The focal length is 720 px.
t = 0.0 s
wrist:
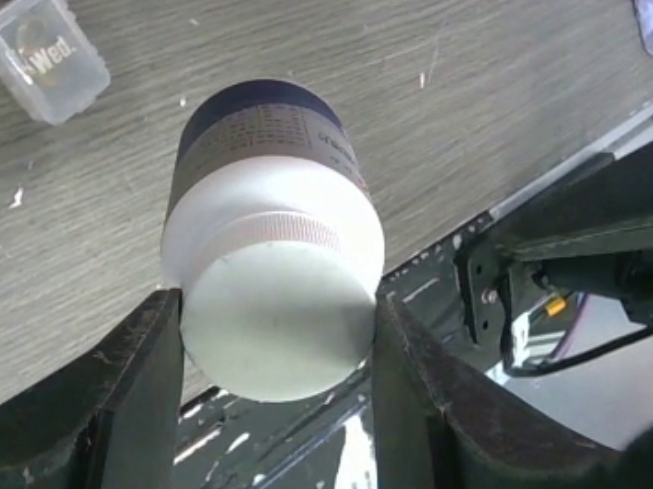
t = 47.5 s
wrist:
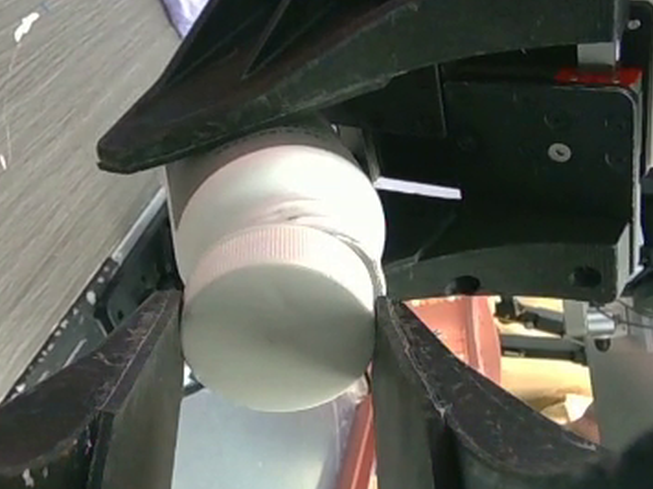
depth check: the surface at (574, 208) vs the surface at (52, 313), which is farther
the surface at (52, 313)
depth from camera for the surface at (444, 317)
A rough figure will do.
93 cm
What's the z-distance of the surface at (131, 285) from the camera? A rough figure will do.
48 cm
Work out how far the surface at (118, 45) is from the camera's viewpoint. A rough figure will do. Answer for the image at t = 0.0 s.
27 cm
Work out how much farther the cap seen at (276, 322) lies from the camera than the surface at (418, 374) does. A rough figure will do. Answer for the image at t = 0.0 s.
3 cm
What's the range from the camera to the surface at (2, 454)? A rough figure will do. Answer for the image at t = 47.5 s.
7 cm
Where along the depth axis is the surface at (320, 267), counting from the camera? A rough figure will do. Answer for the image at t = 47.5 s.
13 cm
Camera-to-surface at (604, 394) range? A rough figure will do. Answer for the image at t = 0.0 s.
10 cm
